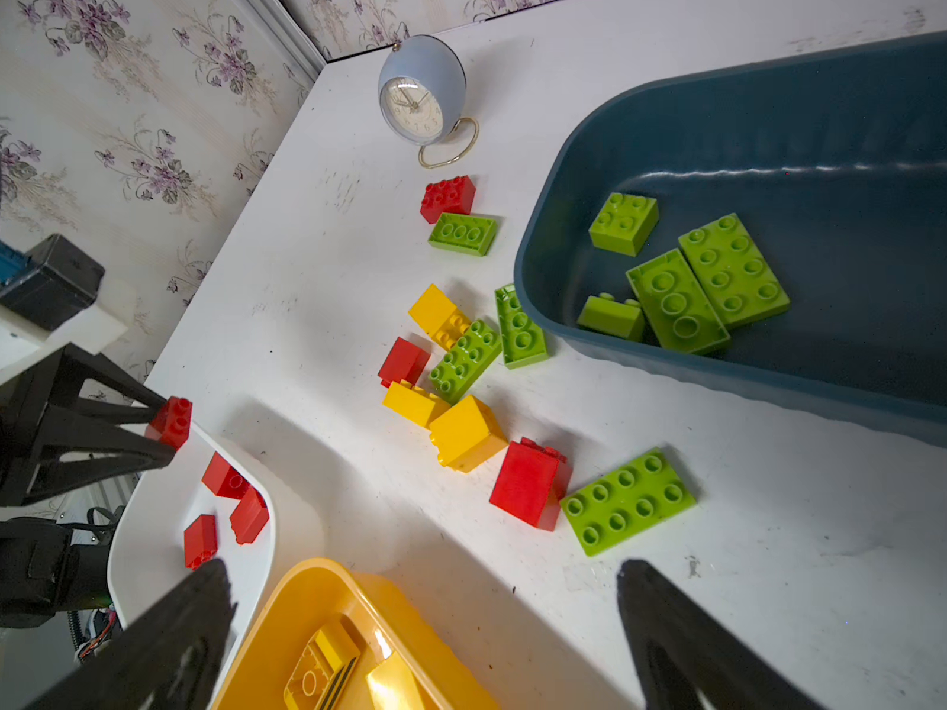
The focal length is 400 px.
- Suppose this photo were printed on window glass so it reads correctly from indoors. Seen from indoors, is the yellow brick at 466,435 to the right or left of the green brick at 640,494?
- left
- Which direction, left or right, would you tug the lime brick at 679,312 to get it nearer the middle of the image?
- left
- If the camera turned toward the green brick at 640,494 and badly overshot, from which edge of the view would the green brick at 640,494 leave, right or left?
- left
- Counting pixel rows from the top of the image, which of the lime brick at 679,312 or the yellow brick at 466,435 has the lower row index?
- the lime brick
